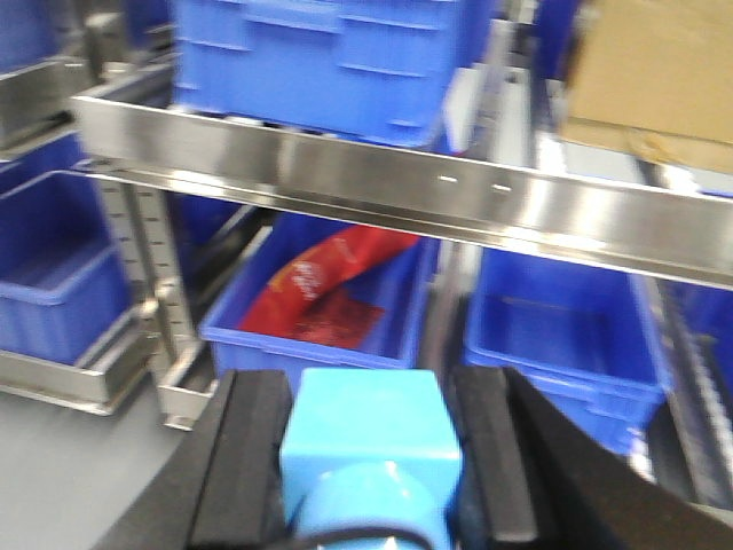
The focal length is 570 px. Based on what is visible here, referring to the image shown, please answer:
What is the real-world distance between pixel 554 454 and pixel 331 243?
1.22 meters

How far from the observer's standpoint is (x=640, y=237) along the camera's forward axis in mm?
596

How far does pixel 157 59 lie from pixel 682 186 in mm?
740

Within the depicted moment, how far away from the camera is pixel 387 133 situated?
641 millimetres

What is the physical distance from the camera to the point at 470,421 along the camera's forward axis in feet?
0.32

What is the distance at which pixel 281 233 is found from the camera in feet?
4.39

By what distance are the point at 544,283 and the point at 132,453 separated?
3.602ft

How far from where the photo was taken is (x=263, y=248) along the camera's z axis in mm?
1242

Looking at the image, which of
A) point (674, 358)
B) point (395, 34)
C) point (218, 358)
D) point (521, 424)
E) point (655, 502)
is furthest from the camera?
point (674, 358)

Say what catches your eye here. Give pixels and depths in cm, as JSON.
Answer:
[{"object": "light blue block", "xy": [369, 440], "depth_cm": 9.5}, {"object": "brown cardboard box", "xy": [653, 69], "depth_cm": 63.1}]

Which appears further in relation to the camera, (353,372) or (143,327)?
(143,327)

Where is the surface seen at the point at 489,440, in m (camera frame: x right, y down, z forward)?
(0.021, 0.030, 0.094)

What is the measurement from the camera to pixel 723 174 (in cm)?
66.3

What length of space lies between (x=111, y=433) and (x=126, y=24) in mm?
1082

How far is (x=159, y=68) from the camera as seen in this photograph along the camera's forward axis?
2.668ft

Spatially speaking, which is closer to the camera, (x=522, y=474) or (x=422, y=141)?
(x=522, y=474)

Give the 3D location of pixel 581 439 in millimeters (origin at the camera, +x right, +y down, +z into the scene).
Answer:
(34, 28, 89)

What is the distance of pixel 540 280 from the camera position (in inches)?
53.24
